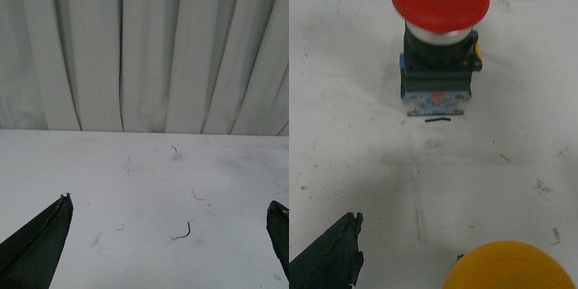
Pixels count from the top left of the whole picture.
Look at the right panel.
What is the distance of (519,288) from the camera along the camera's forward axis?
0.084 m

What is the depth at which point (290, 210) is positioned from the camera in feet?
0.553

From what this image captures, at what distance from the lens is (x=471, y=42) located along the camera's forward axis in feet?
0.485

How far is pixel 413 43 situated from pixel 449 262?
101 millimetres

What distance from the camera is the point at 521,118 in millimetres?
194

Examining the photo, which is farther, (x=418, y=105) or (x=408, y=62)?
(x=418, y=105)

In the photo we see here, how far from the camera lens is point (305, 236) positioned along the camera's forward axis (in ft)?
0.537

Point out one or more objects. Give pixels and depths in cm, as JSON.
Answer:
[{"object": "red button", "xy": [441, 29], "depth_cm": 12.9}]

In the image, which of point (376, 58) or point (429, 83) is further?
point (376, 58)

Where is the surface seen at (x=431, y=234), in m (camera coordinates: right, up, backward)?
(-0.001, -0.043, -0.165)

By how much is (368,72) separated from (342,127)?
3.8cm

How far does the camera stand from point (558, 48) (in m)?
0.218

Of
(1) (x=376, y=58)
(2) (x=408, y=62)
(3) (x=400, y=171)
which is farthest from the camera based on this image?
(1) (x=376, y=58)

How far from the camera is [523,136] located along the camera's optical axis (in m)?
0.189

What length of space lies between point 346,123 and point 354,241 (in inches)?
3.97

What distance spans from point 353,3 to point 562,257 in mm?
199

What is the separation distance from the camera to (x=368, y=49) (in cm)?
21.1

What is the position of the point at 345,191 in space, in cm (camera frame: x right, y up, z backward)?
(-4.4, -2.3, -17.3)
